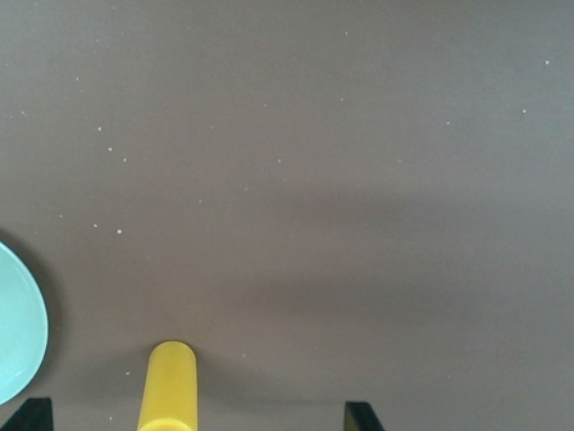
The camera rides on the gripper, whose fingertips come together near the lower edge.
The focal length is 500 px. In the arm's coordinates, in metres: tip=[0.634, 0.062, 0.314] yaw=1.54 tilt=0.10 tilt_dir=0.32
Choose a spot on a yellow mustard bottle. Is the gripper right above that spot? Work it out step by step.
Yellow mustard bottle: pixel (167, 411)
Spot straight below the gripper: (209, 224)
Gap right in the image ≈ -0.035 m
Gap up in the image ≈ -0.121 m
Image right, in the arm's axes = (cos(yaw), sin(yaw)) = (cos(1.54), sin(1.54)) = (0.031, 1.000)
Image up, in the arm's axes = (-sin(yaw), cos(yaw)) = (-1.000, 0.031)
Move = gap right × image right + gap up × image up = -0.035 × (0.031, 1.000) + (-0.121) × (-1.000, 0.031) = (0.120, -0.039) m
New position = tip + move = (0.634, 0.062) + (0.120, -0.039) = (0.754, 0.023) m
Distance to move = √(0.120² + (-0.039)²) = 0.126 m
Lined up (within 0.02 m)? 0.126 ≥ 0.02, so no
